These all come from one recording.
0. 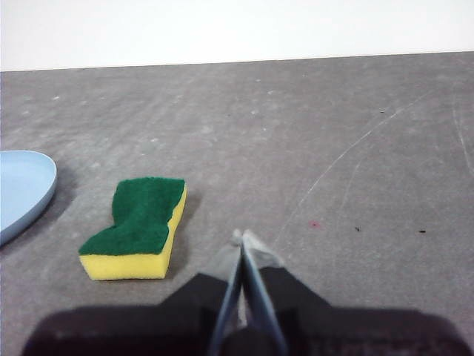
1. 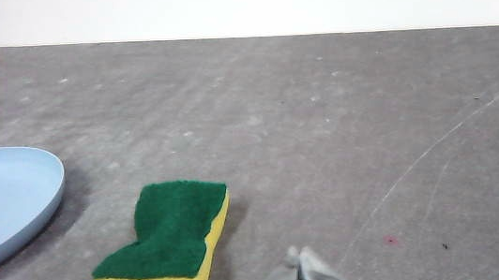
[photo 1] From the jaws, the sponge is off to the left as seen in the photo.
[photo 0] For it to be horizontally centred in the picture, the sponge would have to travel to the right.
